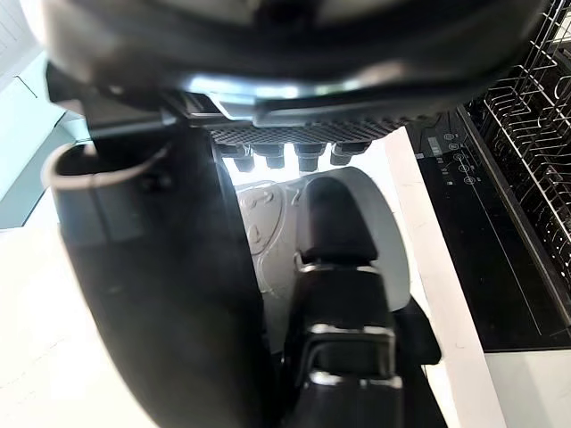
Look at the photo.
The rack at x=535, y=107 lies at roughly 51.1 centimeters from the camera.
Of the spot at x=295, y=263 and the spot at x=459, y=323, the one nearer the lens is the spot at x=295, y=263.
The rack at x=535, y=107 and the cup at x=268, y=228 are 67.5 centimeters apart.
Of the cup at x=268, y=228 and the spot at x=526, y=245, the camera is farther from the spot at x=526, y=245.
The photo places the spot at x=298, y=222 at a depth of 7.8 centimeters.
The photo places the spot at x=544, y=96 at a depth of 50.2 centimeters.
The real-world distance between the spot at x=298, y=222 and the spot at x=295, y=263 is approximately 1.2 centimeters.
